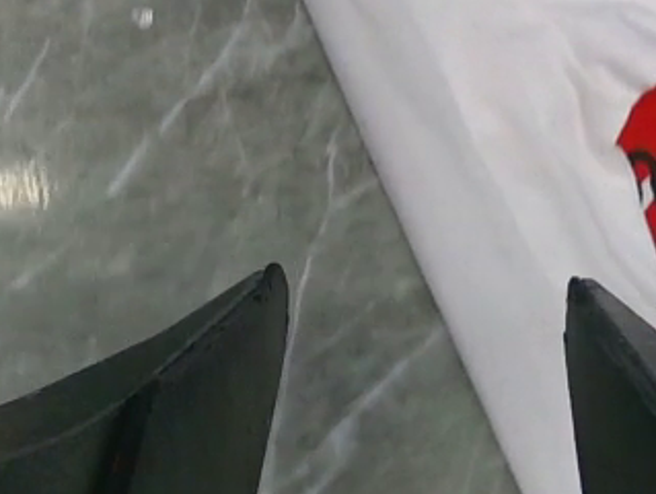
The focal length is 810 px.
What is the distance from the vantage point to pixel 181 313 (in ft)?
1.024

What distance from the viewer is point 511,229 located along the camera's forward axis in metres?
0.348

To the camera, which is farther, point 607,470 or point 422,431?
point 422,431

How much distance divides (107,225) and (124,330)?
3.8cm

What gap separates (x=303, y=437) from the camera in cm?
32.6

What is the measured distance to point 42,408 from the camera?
91 mm

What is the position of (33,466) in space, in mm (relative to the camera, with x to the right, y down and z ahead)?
(-23, 17, 69)

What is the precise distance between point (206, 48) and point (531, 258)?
16.3 centimetres

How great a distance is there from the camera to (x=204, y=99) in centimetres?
31.5

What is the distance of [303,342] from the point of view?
1.073 feet

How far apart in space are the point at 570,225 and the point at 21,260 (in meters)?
0.224

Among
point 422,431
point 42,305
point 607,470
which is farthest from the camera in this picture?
point 422,431

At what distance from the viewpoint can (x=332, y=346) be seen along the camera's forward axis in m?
0.331

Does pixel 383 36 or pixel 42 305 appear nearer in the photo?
pixel 42 305

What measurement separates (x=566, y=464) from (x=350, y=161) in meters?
0.169

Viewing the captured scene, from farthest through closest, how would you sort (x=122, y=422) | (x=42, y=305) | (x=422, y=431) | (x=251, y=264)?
(x=422, y=431)
(x=251, y=264)
(x=42, y=305)
(x=122, y=422)

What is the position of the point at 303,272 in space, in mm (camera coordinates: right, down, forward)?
(-9, 10, 327)

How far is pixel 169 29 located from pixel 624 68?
20.1 cm

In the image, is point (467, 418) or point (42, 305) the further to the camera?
point (467, 418)

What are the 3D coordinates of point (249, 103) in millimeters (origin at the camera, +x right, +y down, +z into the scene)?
(-30, -56, 320)

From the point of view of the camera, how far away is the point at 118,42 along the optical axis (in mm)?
305

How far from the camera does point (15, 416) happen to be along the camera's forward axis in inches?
3.47

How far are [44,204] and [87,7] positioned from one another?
0.073m
